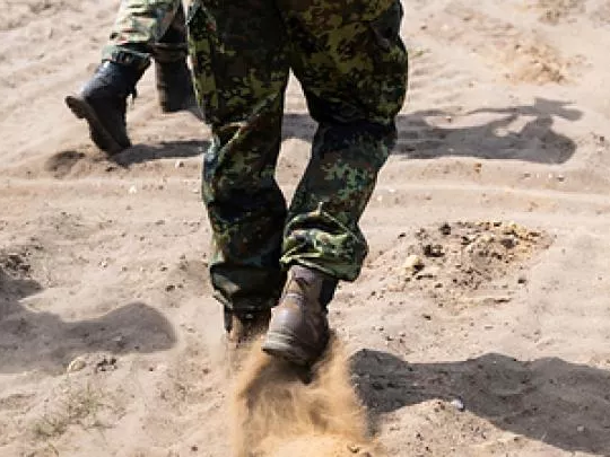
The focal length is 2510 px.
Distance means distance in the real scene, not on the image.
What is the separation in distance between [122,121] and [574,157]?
199 centimetres

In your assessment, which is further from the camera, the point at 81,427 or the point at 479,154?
the point at 479,154

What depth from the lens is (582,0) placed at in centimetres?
1555

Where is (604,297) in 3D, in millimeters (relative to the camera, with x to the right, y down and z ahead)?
(959, 220, 8019)

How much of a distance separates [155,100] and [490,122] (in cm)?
182

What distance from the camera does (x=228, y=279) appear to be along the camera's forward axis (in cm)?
671

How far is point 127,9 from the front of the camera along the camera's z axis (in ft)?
36.6

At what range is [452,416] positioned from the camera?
21.3ft

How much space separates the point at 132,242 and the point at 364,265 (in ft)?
3.30

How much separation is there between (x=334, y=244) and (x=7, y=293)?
224cm

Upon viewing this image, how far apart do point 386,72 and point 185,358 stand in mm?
1347

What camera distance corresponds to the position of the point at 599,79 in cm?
1285

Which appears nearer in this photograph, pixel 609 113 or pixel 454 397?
pixel 454 397

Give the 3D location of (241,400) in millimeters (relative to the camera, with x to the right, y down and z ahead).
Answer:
(-162, 436, 6367)

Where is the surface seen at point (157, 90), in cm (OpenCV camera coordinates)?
(-73, -68, 1236)

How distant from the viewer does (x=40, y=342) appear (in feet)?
25.1

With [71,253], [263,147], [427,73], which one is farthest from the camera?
[427,73]

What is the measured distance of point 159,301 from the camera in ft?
26.8

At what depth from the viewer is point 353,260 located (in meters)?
6.32

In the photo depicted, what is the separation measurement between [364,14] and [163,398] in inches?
54.1

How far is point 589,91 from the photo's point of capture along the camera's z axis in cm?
1251

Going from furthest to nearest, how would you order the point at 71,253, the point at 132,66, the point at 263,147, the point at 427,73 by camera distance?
the point at 427,73 > the point at 132,66 > the point at 71,253 > the point at 263,147

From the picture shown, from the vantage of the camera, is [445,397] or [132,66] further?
[132,66]
